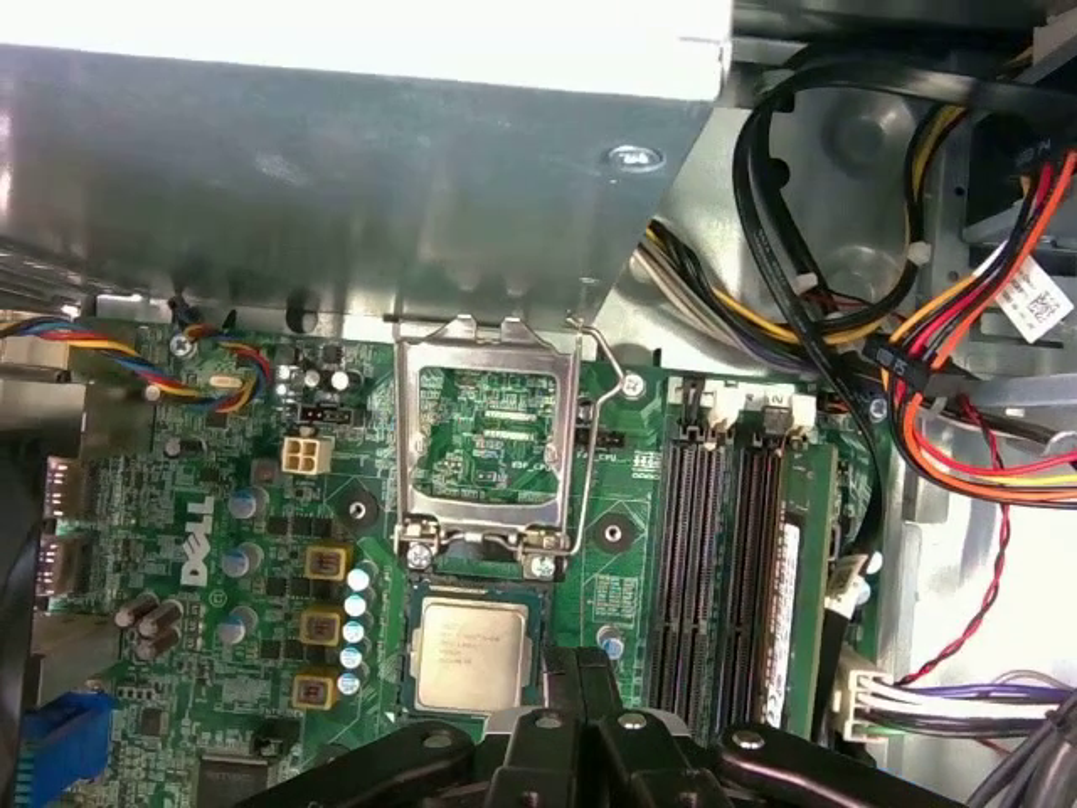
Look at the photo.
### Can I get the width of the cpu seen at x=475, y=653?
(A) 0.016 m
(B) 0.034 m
B

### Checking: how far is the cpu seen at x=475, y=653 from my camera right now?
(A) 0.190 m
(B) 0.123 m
A

